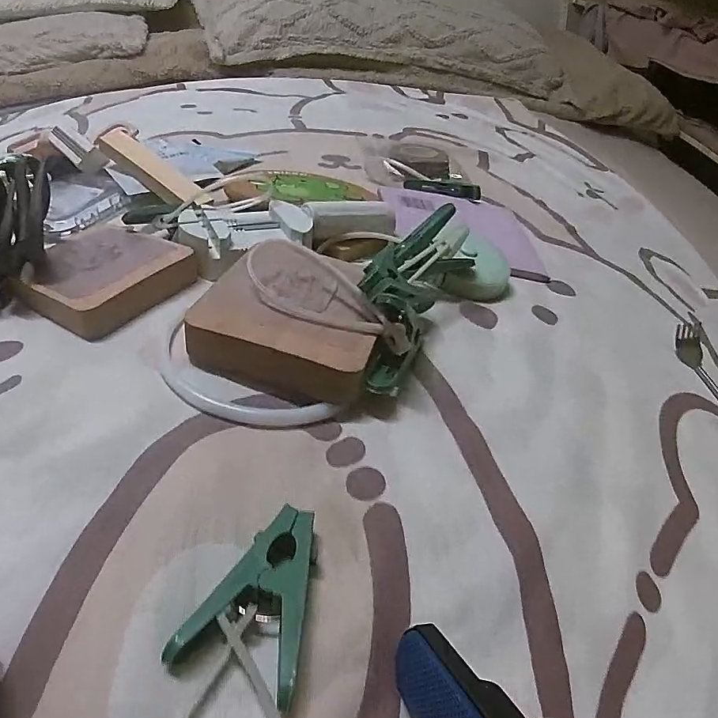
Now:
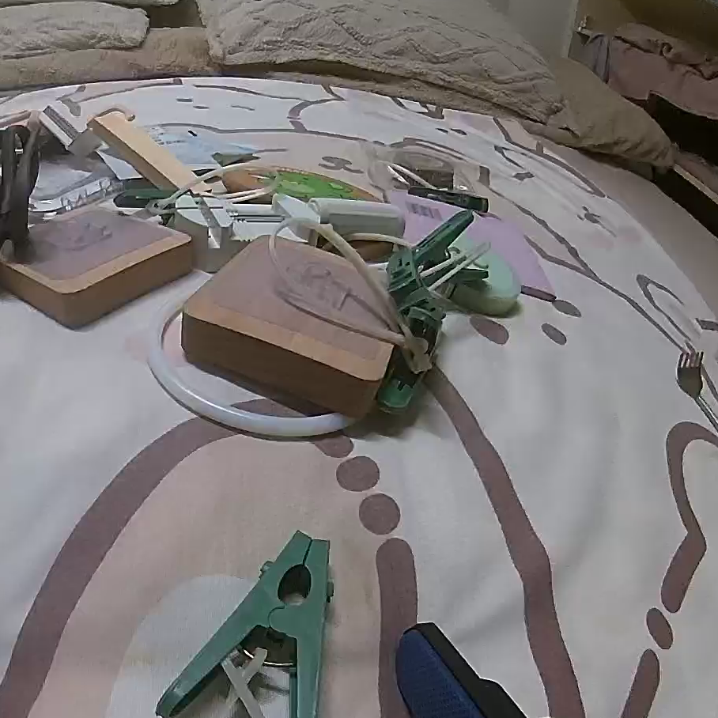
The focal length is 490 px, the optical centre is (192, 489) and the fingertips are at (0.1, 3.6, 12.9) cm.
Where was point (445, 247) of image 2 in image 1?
[430, 239]
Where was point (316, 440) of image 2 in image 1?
[308, 427]
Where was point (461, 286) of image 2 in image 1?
[449, 275]
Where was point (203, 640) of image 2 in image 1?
[202, 598]
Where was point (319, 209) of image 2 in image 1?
[311, 213]
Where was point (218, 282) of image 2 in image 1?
[215, 292]
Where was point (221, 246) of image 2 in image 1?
[220, 256]
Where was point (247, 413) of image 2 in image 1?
[245, 407]
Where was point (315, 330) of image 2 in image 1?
[300, 330]
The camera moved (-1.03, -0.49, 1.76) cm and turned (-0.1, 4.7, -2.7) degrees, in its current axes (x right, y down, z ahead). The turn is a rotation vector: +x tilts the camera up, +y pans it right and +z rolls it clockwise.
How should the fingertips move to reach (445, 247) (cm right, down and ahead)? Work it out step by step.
In image 1: (430, 239)
Lens distortion: noticeable, but triangulation still works here
Without the rotation = (430, 239) rotated by (0.1, -4.7, 2.7) degrees = (393, 257)
Shift in x = 393 - 445 = -52 px
Pixels from centre = 393 - 192 = 201 px
Depth = (focal length · move right - pixels from centre · move ahead) / shift = (490 · (-1.03) - 201 · 1.76) / (-52) = (-504.7 - 353.76) / (-52) = -858.46 / (-52) = 16.5 cm
Right of the camera ≈ 10.5 cm
Down from the camera ≈ -10.0 cm
From the fingertips = (right, down, depth) - fingertips = (10.5, -10.0, 16.5) - (0.1, 3.6, 12.9) = (10.4, -13.6, 3.6) cm
Would closing now pinch that exact spot? no
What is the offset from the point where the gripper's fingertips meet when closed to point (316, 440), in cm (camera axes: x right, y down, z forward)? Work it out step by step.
In image 1: (308, 427)
Lens distortion: small
Without the rotation = (308, 427) rotated by (0.1, -4.7, 2.7) degrees = (269, 432)
Shift in x = 269 - 316 = -47 px
Pixels from centre = 269 - 192 = 77 px
Depth = (focal length · move right - pixels from centre · move ahead) / shift = (490 · (-1.03) - 77 · 1.76) / (-47) = (-504.7 - 135.52) / (-47) = -640.22 / (-47) = 13.6 cm
Right of the camera = (x - centre x) · depth / focal length = (316 - 192) · 13.6 / 490 = 3.4 cm
Down from the camera = (y - centre y) · depth / focal length = (440 - 489) · 13.6 / 490 = -1.4 cm
From the fingertips = (right, down, depth) - fingertips = (3.4, -1.4, 13.6) - (0.1, 3.6, 12.9) = (3.3, -5.0, 0.7) cm
Would closing now pinch that exact spot? no
